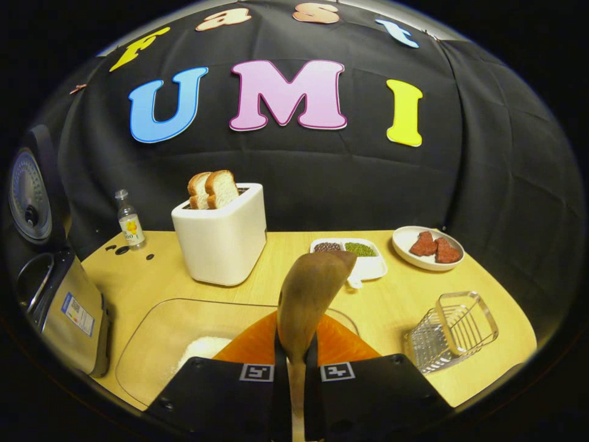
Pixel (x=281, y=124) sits 52 cm from the camera.
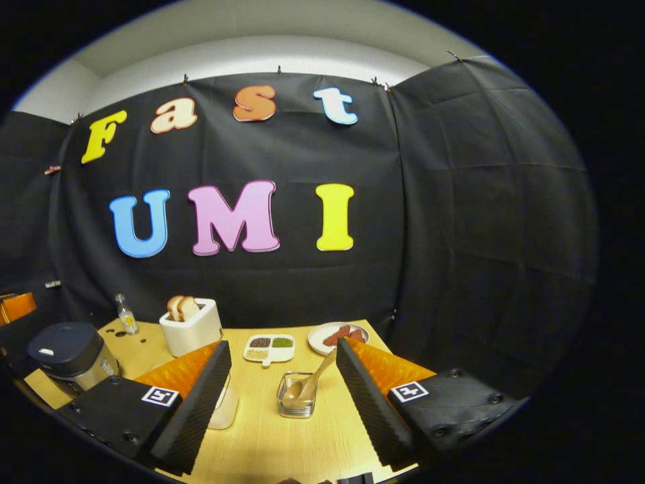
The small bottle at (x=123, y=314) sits 49 cm from the camera.
